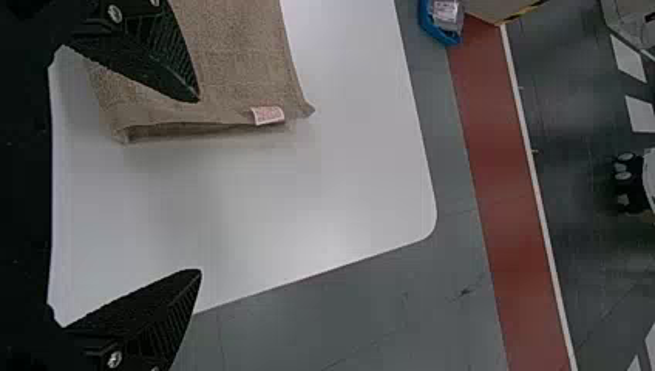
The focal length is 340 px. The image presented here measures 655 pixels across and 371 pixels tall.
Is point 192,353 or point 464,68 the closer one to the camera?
point 192,353

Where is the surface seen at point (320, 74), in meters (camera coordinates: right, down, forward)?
(-0.013, -0.115, 0.353)

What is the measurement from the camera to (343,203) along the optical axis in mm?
345

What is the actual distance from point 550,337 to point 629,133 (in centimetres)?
403.0

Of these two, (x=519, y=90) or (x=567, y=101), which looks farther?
(x=567, y=101)

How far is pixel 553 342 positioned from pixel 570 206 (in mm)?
1221

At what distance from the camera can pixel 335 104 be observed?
1.180 feet

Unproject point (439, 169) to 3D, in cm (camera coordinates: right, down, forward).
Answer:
(57.7, -8.0, 181.0)

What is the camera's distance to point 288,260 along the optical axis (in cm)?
29.7

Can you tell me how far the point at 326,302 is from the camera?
4.130ft

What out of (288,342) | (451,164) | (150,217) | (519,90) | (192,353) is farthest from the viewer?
(519,90)

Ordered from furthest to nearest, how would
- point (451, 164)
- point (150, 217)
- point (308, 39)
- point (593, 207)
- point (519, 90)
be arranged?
point (593, 207)
point (519, 90)
point (451, 164)
point (308, 39)
point (150, 217)

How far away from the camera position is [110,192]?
225 millimetres

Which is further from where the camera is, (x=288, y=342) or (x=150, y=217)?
(x=288, y=342)

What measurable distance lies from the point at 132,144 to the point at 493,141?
2355 mm

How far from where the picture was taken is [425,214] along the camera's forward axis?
419 mm

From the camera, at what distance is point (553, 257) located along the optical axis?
2.537m

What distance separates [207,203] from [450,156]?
180.5 centimetres

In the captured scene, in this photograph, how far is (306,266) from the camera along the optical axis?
0.307 metres

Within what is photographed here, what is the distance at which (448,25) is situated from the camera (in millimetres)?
1911

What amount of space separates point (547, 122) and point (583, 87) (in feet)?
4.507

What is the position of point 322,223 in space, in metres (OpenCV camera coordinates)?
(-0.010, 0.038, 0.326)

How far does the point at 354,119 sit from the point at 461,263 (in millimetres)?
1650
